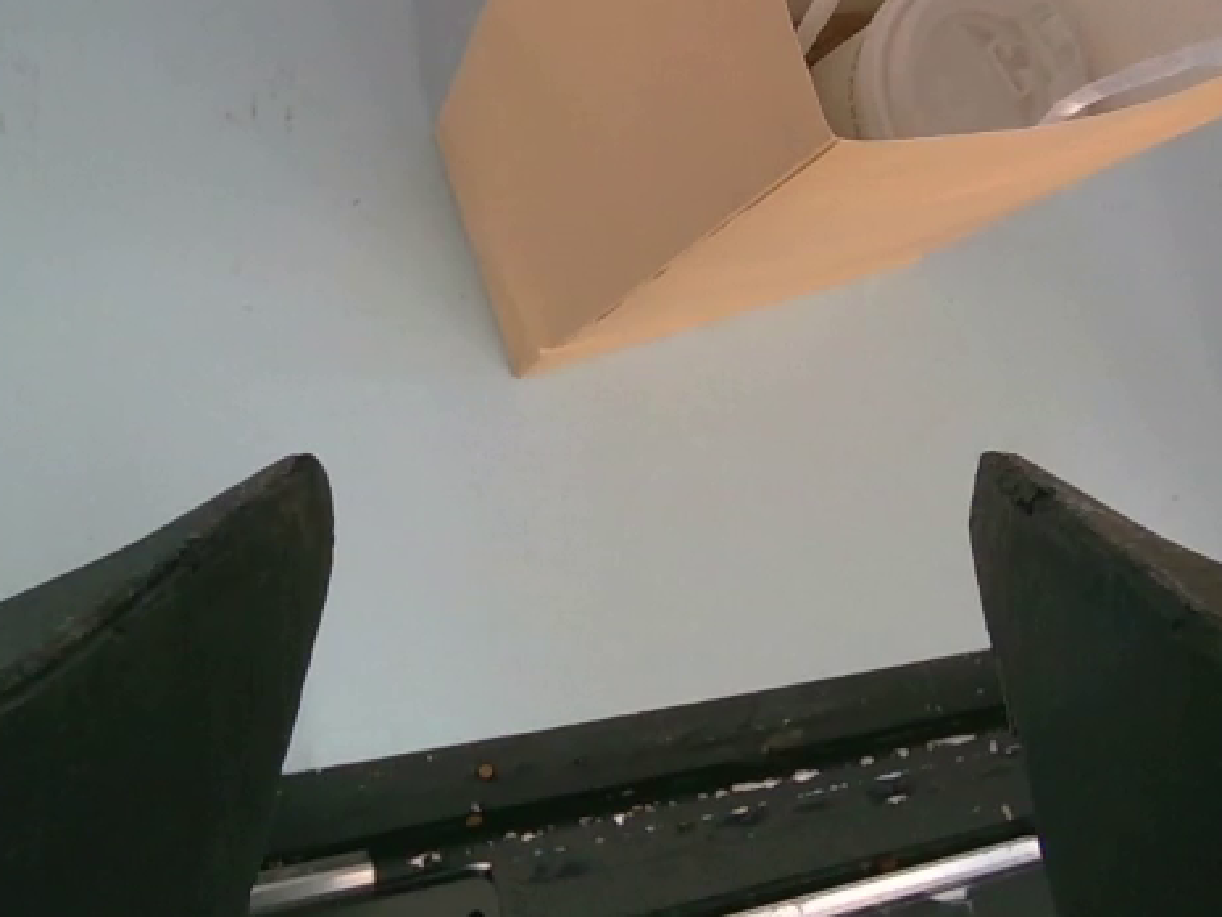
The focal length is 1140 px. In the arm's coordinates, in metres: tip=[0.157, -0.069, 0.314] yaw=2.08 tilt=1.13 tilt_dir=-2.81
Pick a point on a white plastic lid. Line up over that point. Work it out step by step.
White plastic lid: at (970, 61)
Spot straight below the gripper: (386, 554)
Error right in the image ≈ 0.180 m
Error up in the image ≈ 0.166 m
Image right, in the arm's axes = (cos(yaw), sin(yaw)) = (cos(2.08), sin(2.08)) = (-0.487, 0.873)
Image up, in the arm's axes = (-sin(yaw), cos(yaw)) = (-0.873, -0.487)
Move = error right × image right + error up × image up = 0.180 × (-0.487, 0.873) + 0.166 × (-0.873, -0.487) = (-0.233, 0.076) m
Goal = tip + move = (0.157, -0.069) + (-0.233, 0.076) = (-0.076, 0.007) m
Length of the move = √((-0.233)² + 0.076²) = 0.245 m
Lined up to begin with (within 0.02 m)? 0.245 ≥ 0.02, so no
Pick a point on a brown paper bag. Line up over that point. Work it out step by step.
Brown paper bag: at (667, 193)
Spot straight below the gripper: (386, 554)
Error right in the image ≈ 0.048 m
Error up in the image ≈ 0.086 m
Image right, in the arm's axes = (cos(yaw), sin(yaw)) = (cos(2.08), sin(2.08)) = (-0.487, 0.873)
Image up, in the arm's axes = (-sin(yaw), cos(yaw)) = (-0.873, -0.487)
Move = error right × image right + error up × image up = 0.048 × (-0.487, 0.873) + 0.086 × (-0.873, -0.487) = (-0.098, 0.000) m
Goal = tip + move = (0.157, -0.069) + (-0.098, 0.000) = (0.059, -0.069) m
Length of the move = √((-0.098)² + 0.000²) = 0.098 m
Lined up to begin with (within 0.02 m)? 0.098 ≥ 0.02, so no
